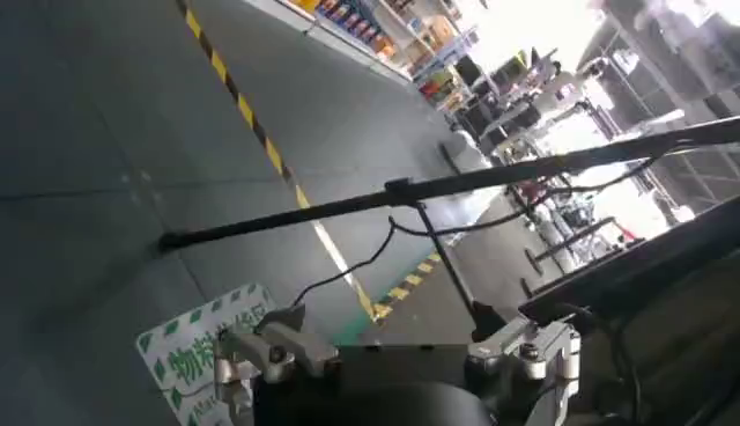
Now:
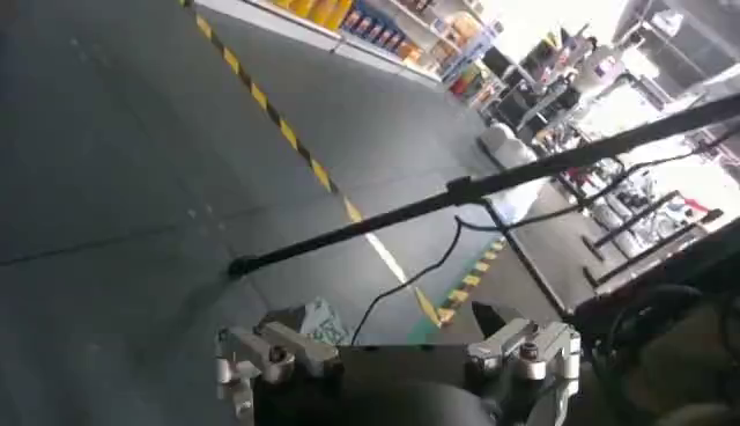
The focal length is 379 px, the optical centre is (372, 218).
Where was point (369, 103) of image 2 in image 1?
[336, 92]
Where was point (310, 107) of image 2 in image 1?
[273, 86]
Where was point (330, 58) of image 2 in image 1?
[301, 39]
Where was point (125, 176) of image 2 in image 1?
[51, 129]
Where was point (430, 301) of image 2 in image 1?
[368, 296]
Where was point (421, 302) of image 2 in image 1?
[359, 296]
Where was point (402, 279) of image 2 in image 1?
[343, 271]
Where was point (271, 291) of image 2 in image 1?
[203, 269]
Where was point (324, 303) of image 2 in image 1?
[258, 287]
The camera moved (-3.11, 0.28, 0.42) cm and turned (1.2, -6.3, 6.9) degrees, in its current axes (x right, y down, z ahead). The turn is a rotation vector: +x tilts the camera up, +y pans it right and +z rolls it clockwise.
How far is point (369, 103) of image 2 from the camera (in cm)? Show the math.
Same point in image 1: (336, 92)
Lens distortion: small
Corrected for the turn = (336, 92) rotated by (-1.2, 6.3, -6.9) degrees = (364, 104)
Shift in x = 364 - 369 = -5 px, too small to triangulate
Depth: about 205.3 cm
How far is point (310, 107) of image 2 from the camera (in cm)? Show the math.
Same point in image 1: (273, 86)
Lens distortion: small
Corrected for the turn = (273, 86) rotated by (-1.2, 6.3, -6.9) degrees = (303, 108)
Shift in x = 303 - 310 = -7 px, too small to triangulate
Depth: about 151.8 cm
